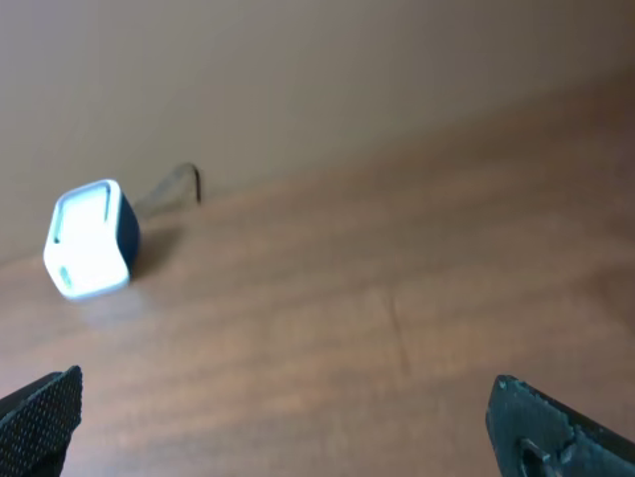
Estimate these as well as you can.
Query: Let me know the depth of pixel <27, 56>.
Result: 49.6 centimeters
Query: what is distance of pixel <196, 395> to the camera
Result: 31.8 centimeters
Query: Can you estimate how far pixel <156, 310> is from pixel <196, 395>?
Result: 13.4 centimeters
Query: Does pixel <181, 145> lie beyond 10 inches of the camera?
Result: Yes
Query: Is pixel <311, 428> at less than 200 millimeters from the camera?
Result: No
